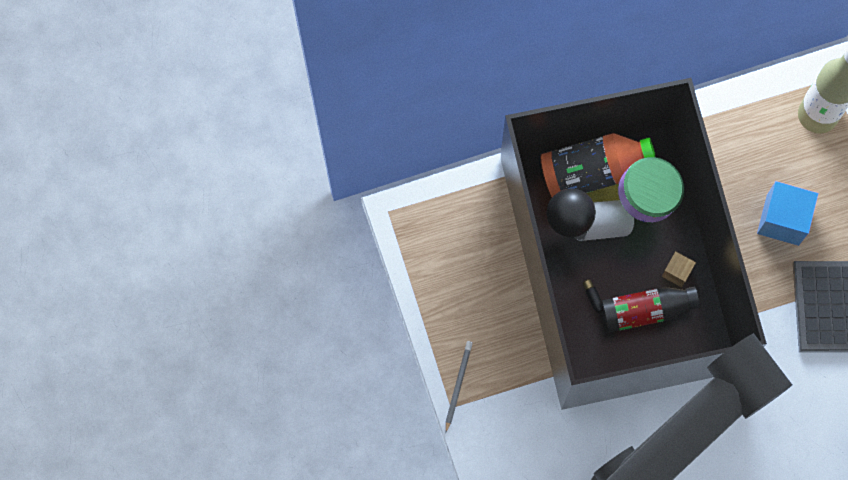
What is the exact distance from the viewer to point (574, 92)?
288.9 cm

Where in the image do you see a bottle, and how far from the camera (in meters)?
(593, 163), 2.167 meters

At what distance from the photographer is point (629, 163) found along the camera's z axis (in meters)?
2.168

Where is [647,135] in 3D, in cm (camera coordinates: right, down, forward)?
(32.6, -15.3, 229.4)

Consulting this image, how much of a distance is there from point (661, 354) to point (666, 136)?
326 mm

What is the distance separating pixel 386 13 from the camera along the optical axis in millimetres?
2304

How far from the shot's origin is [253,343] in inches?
115.66

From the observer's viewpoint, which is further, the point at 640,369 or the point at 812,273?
the point at 812,273

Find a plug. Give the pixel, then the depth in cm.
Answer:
(593,296), 220.8 cm

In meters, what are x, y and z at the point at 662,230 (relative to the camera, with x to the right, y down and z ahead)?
(0.342, -0.014, 2.252)

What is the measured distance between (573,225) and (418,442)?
2.916ft

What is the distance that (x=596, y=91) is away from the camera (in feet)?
9.593

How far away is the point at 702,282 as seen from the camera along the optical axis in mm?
2229

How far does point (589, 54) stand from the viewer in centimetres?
273.3

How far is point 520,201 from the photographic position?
215.4 cm

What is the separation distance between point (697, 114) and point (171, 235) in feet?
4.042

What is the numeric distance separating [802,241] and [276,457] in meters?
1.100

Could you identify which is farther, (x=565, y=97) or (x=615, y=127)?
(x=565, y=97)

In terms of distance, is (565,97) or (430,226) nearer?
(430,226)
